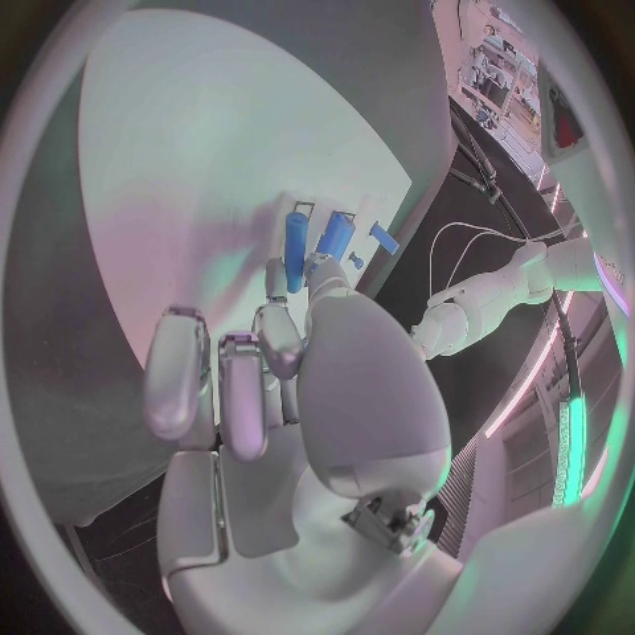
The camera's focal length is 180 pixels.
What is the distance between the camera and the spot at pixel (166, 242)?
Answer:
The spot at pixel (166, 242) appears at a camera distance of 0.071 m.
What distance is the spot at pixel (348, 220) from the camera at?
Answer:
The distance between the camera and the spot at pixel (348, 220) comes out to 0.148 m.
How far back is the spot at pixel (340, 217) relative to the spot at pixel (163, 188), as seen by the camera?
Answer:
Relative to the spot at pixel (163, 188), the spot at pixel (340, 217) is further back by 0.081 m.
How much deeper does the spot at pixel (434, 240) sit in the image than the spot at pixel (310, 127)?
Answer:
With the spot at pixel (310, 127) set to zero depth, the spot at pixel (434, 240) sits at 0.482 m.
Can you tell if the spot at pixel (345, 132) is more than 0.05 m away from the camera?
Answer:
Yep
